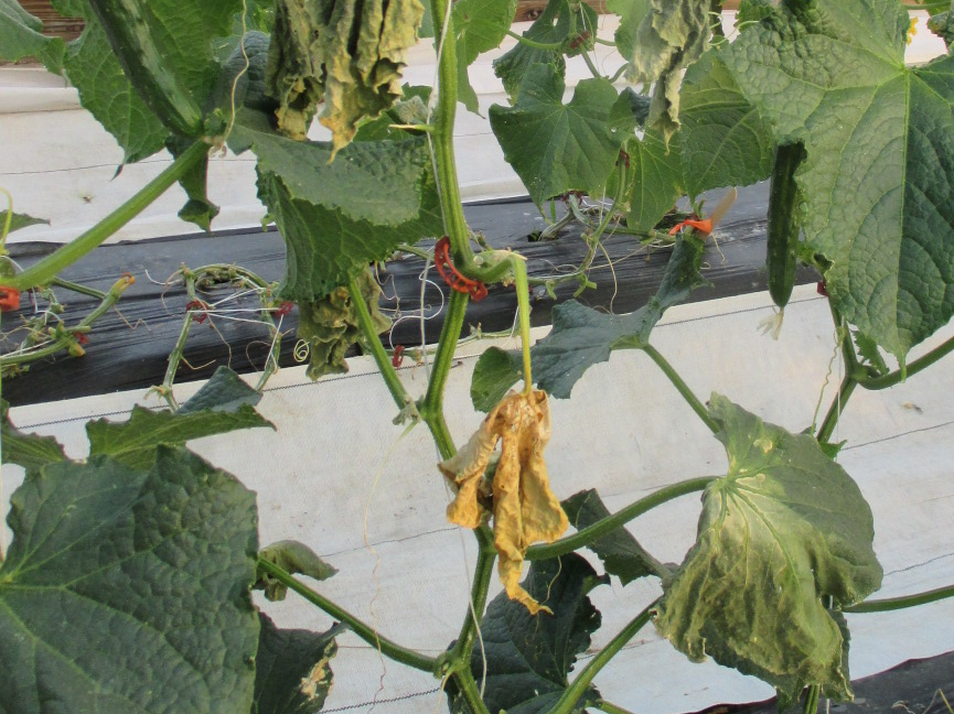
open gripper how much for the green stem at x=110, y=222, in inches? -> ~0.3 inches
